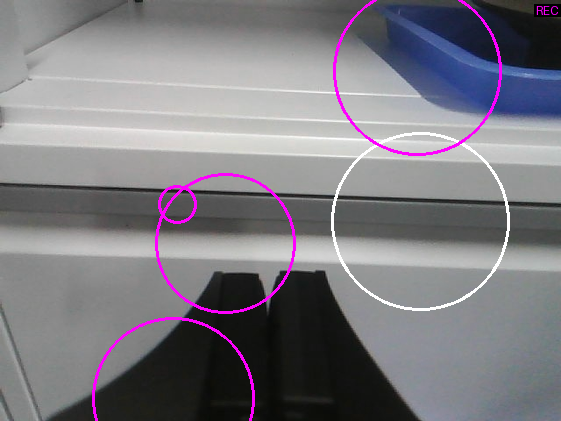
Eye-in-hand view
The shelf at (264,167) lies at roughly 0.206 m from the camera.
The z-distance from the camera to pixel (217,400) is 0.070 m.
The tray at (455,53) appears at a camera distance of 0.272 m.
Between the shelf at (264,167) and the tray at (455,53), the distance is 0.155 m.
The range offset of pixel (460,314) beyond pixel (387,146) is 0.049 m.
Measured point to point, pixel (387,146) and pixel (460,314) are 0.122 m apart.
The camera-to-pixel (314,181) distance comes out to 0.211 m.
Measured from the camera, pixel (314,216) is 0.224 m away.
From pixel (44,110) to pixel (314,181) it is 0.147 m.
